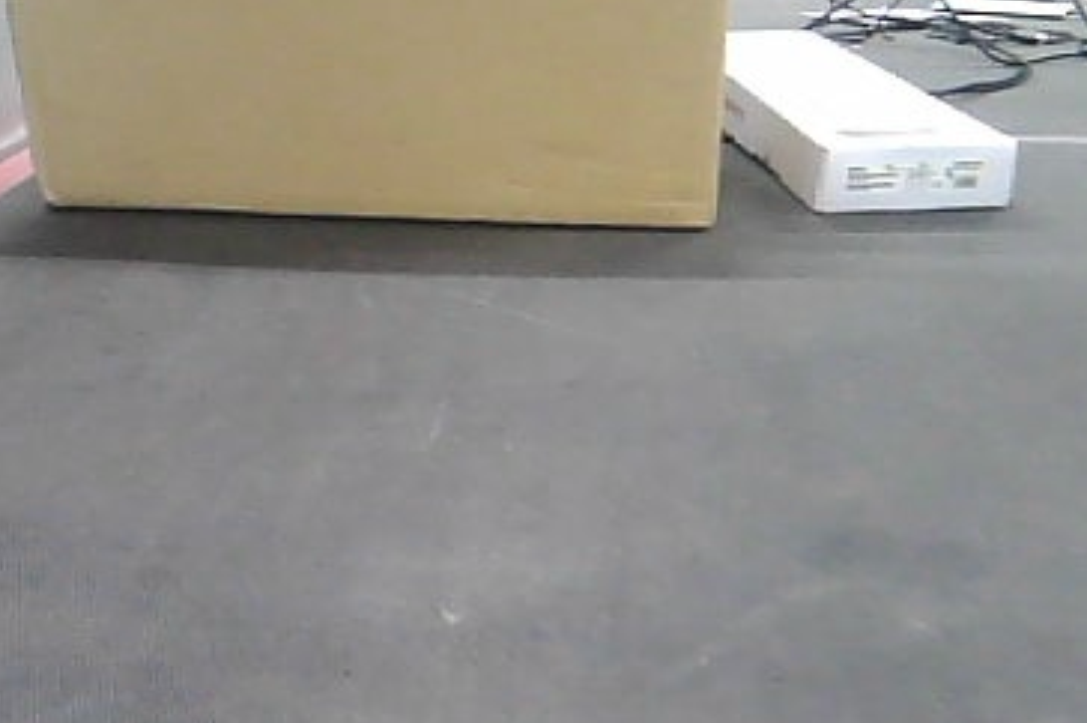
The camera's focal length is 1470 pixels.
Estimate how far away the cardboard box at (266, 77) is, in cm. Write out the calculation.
Actual size ≈ 45.1 cm
Opposite edges: (22, 77), (721, 77)
Apparent size = 721 − 22 = 699 px
Distance from the camera = focal length × actual size / apparent size = 1470 × 45.1 / 699 = 94.8 cm
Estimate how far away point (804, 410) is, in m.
0.687
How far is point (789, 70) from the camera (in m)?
1.282
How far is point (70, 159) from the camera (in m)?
0.994
